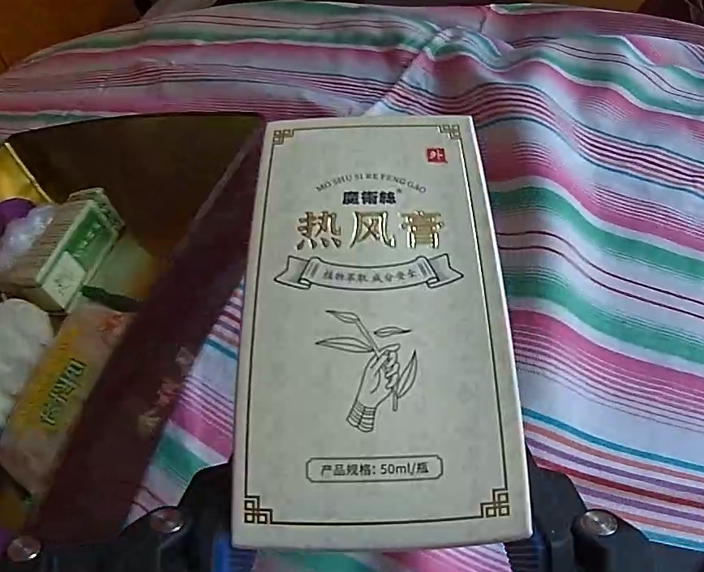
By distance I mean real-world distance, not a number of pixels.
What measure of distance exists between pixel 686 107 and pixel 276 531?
13.17 inches

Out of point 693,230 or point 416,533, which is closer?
point 416,533

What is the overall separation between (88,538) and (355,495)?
0.450ft

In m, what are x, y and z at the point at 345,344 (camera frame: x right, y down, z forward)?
(-0.001, 0.010, 0.089)

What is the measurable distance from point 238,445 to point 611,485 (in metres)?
0.14

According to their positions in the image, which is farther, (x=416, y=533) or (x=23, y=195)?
(x=23, y=195)

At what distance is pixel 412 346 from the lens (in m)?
0.09

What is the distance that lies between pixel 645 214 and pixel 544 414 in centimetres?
12.3

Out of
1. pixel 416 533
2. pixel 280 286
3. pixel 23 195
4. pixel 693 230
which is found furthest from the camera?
pixel 23 195

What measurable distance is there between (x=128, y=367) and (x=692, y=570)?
0.572 ft

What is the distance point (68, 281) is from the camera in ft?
0.82

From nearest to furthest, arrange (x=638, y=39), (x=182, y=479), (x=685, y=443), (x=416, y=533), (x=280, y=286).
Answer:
(x=416, y=533) → (x=280, y=286) → (x=685, y=443) → (x=182, y=479) → (x=638, y=39)

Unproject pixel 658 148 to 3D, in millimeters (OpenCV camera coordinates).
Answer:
(176, -81, 241)

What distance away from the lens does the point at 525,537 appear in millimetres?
71

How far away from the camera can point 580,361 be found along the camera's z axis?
18.0cm

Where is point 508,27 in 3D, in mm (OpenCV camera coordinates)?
(135, -228, 381)

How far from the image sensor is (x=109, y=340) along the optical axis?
19.7 cm

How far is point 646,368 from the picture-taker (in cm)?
17.5

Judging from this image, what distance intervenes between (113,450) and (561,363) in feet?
0.57

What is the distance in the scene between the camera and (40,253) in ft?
0.80

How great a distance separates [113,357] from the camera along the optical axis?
0.16 meters

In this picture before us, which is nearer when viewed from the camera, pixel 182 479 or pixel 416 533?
pixel 416 533

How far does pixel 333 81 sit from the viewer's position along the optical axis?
0.33m
